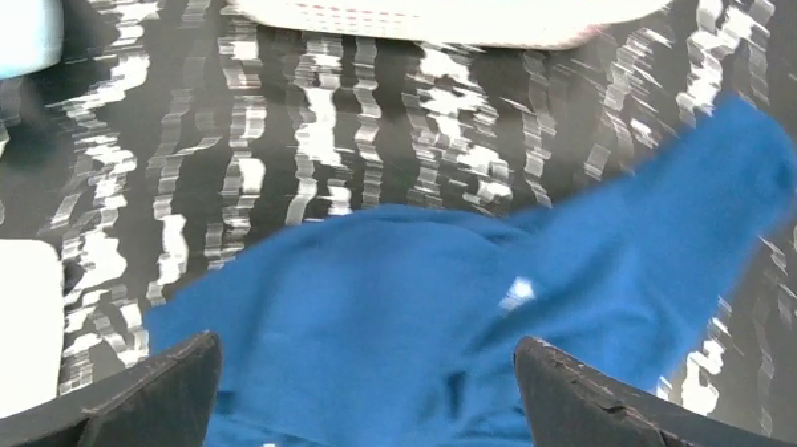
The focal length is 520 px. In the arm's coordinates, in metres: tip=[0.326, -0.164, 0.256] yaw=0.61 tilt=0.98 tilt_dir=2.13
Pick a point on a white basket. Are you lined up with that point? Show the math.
White basket: at (328, 5)
Going straight down, the gripper lands at: (349, 347)
Error right in the picture ≈ -0.018 m
Error up in the picture ≈ 0.229 m
Picture right, in the arm's axes = (cos(yaw), sin(yaw)) = (cos(0.61), sin(0.61)) = (0.820, 0.573)
Picture up, in the arm's axes = (-sin(yaw), cos(yaw)) = (-0.573, 0.820)
Move = error right × picture right + error up × picture up = -0.018 × (0.820, 0.573) + 0.229 × (-0.573, 0.820) = (-0.146, 0.177) m
Target = tip + move = (0.326, -0.164) + (-0.146, 0.177) = (0.180, 0.013) m
Length of the move = √((-0.146)² + 0.177²) = 0.229 m
Lined up (within 0.02 m)? 0.229 ≥ 0.02, so no
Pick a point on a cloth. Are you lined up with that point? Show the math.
Cloth: at (369, 326)
Going straight down, the gripper lands at: (349, 347)
Error right in the picture ≈ 0.012 m
Error up in the picture ≈ 0.012 m
Picture right, in the arm's axes = (cos(yaw), sin(yaw)) = (cos(0.61), sin(0.61)) = (0.820, 0.573)
Picture up, in the arm's axes = (-sin(yaw), cos(yaw)) = (-0.573, 0.820)
Move = error right × picture right + error up × picture up = 0.012 × (0.820, 0.573) + 0.012 × (-0.573, 0.820) = (0.003, 0.017) m
Target = tip + move = (0.326, -0.164) + (0.003, 0.017) = (0.329, -0.147) m
Length of the move = √(0.003² + 0.017²) = 0.017 m
Lined up (within 0.02 m)? 0.017 < 0.02, so yes
